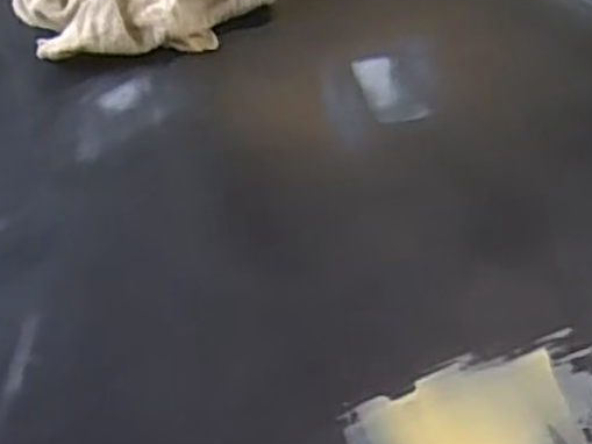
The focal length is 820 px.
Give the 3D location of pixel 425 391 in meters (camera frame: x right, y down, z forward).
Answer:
(0.089, 0.118, 0.585)

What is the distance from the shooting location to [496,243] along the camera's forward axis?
2.115 ft

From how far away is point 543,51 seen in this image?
2.596 feet

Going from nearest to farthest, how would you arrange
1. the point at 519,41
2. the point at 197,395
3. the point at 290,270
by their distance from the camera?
the point at 197,395
the point at 290,270
the point at 519,41

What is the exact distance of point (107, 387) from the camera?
563mm

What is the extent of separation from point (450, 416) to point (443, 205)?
167 millimetres

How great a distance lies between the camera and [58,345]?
1.888 ft

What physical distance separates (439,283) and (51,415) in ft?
0.969

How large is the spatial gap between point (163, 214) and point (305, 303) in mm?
128

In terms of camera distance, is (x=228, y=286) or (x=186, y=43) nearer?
(x=228, y=286)

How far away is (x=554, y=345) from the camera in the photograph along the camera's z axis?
612 mm

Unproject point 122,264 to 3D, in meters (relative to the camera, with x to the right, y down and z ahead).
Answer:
(-0.128, 0.031, 0.599)

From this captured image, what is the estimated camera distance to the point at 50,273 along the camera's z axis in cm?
60.2

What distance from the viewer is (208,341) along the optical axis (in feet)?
1.882

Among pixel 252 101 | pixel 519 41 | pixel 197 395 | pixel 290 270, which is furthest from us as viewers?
pixel 519 41

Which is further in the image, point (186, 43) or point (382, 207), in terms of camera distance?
point (186, 43)

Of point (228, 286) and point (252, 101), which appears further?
point (252, 101)

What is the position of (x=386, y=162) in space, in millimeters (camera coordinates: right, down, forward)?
(73, -49, 670)

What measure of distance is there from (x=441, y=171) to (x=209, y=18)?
24.7 cm

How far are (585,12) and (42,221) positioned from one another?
1.948ft

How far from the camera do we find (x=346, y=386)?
0.579 m

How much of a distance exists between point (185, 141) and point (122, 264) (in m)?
0.124

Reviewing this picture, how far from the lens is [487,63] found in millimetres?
750
